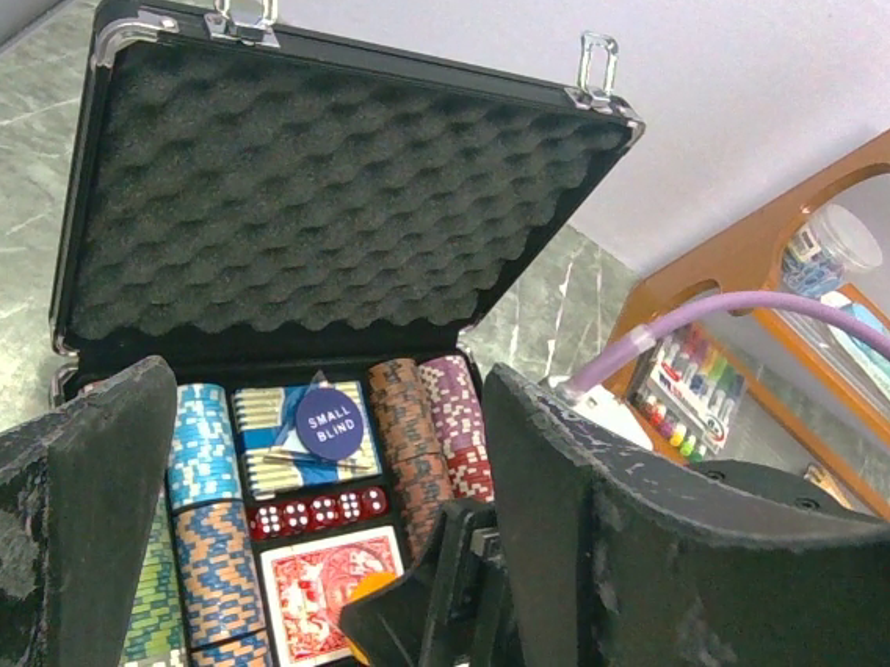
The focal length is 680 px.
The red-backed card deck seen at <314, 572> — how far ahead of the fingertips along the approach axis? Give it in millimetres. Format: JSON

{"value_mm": 43}

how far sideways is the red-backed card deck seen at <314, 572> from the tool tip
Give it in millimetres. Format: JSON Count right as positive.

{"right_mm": -19}

